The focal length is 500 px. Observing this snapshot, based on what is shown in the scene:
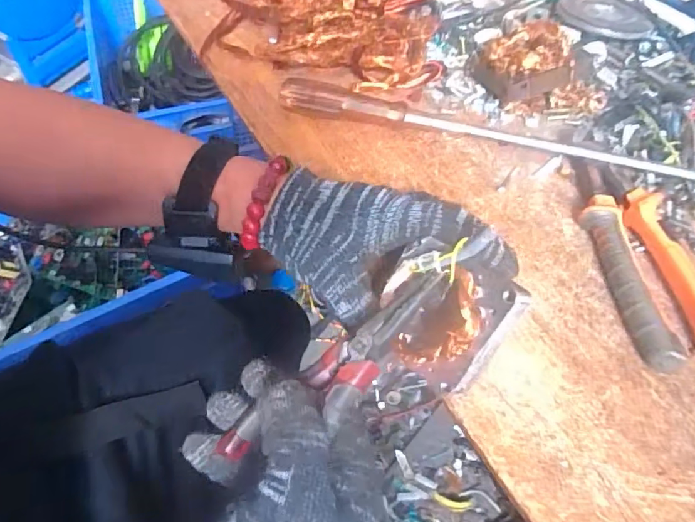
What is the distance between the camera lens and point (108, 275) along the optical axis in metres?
0.873

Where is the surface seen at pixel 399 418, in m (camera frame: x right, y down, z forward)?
(0.106, 0.324, 1.038)

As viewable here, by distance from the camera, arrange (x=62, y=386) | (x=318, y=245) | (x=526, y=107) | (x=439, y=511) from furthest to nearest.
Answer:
(x=439, y=511) → (x=526, y=107) → (x=62, y=386) → (x=318, y=245)

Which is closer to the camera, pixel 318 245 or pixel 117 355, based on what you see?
pixel 318 245

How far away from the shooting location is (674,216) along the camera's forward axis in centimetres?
40.3

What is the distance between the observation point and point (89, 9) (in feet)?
4.371

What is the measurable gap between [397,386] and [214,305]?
2.048 feet

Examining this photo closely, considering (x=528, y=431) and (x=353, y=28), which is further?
(x=353, y=28)

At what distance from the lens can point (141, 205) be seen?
1.061ft

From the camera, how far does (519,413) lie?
1.027 feet

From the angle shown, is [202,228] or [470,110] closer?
[202,228]

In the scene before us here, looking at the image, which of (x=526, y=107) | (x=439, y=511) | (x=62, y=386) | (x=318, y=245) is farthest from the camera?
(x=439, y=511)

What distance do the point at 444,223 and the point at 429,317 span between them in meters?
0.066

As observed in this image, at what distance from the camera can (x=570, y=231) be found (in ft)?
1.289

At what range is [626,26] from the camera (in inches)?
19.33

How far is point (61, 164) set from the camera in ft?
0.976

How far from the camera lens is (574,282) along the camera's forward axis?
36.8cm

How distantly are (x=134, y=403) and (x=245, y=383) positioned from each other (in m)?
0.186

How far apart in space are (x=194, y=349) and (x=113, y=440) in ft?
0.395

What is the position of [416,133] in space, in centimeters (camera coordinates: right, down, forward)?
(6.0, -11.3, 44.7)

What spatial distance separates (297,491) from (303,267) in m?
0.139

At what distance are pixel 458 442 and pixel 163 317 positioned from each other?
2.332 ft

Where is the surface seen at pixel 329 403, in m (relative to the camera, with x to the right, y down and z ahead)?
(-0.009, 0.075, 0.260)
